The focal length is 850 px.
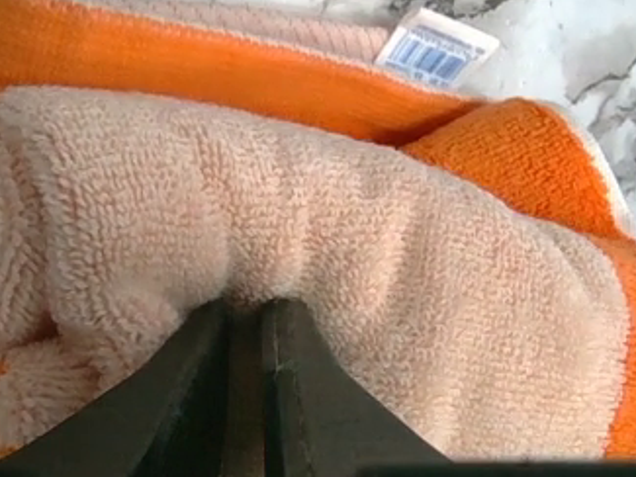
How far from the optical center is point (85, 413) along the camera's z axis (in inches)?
3.69

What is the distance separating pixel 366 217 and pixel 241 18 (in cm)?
6.6

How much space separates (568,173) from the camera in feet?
0.632

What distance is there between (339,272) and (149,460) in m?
0.067

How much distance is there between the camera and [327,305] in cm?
14.2

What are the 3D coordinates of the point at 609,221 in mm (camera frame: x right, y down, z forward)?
(65, -4, 193)

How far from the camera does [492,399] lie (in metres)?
0.156

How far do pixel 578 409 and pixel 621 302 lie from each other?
0.076ft

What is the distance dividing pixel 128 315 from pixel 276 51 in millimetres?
75

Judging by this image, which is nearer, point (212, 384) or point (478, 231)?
point (212, 384)

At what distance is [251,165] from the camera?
0.444ft

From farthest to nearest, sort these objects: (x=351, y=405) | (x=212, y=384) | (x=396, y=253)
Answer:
(x=396, y=253), (x=212, y=384), (x=351, y=405)

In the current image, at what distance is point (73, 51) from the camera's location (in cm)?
14.5

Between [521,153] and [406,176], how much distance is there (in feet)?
0.173

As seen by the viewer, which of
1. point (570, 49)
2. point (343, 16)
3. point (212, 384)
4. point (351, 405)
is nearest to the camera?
point (351, 405)

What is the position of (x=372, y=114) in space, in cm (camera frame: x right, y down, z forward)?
(1.2, -2.9, 19.5)

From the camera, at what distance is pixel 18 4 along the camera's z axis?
13.9 cm

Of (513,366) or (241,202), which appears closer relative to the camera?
(241,202)

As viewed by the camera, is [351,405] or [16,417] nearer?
[351,405]

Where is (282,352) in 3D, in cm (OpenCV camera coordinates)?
(-0.5, 1.6, 11.6)

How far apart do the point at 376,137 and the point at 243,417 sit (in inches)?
3.47

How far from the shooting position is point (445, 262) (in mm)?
150

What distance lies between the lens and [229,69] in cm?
16.8
